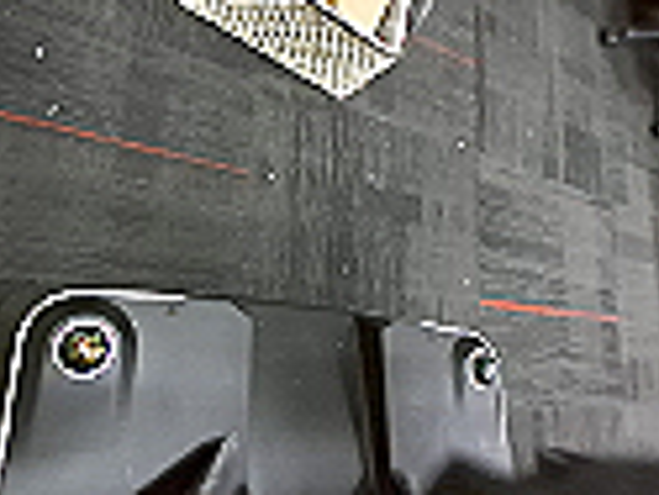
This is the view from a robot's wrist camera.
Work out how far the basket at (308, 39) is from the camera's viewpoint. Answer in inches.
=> 33.6 in.
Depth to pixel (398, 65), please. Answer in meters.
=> Maybe 1.126 m.
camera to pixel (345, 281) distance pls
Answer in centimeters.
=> It's about 95.1 cm away.
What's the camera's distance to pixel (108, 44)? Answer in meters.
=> Looks like 0.743 m.
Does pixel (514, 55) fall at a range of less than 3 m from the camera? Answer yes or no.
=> Yes.
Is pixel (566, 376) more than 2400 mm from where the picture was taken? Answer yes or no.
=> No.
